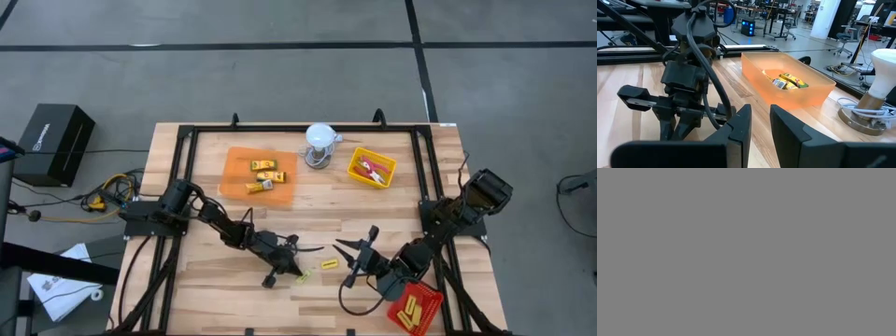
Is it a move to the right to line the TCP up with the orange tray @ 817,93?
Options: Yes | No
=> Yes
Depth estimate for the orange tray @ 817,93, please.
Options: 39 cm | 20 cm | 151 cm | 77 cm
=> 39 cm
